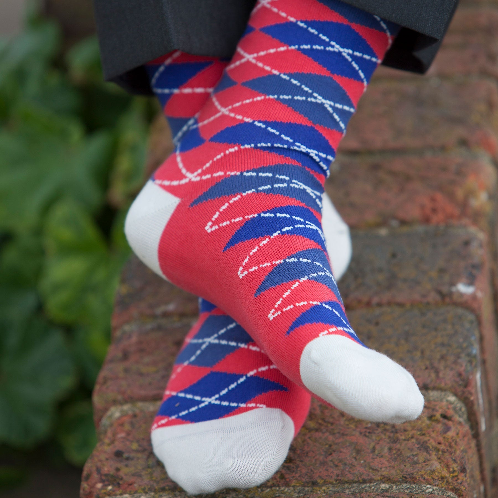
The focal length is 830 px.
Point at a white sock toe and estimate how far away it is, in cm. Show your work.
Pixel: (224, 449)
Edge pixels: (161, 460), (293, 436)
Size in pixels = sqrt((293 - 161)^2 + (460 - 436)^2) = 134 px
Physical size: about 9.0 cm
Distance = focal length * physical size / size in pixels = 830 * 9.0 / 134 = 55.7 cm
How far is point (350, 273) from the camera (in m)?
0.70
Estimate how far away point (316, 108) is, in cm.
59.8
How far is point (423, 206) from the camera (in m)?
0.75
